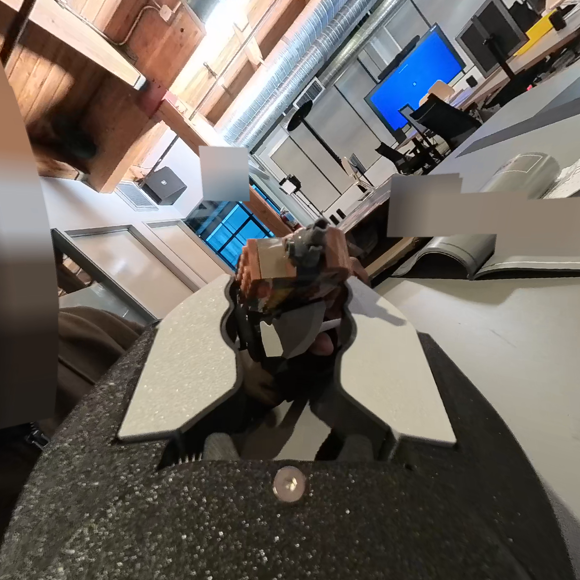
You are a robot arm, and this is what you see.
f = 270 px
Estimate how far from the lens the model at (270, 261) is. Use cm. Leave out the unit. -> 10.1
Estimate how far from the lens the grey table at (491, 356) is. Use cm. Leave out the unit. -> 17.7
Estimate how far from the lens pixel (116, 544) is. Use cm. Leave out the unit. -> 4.1
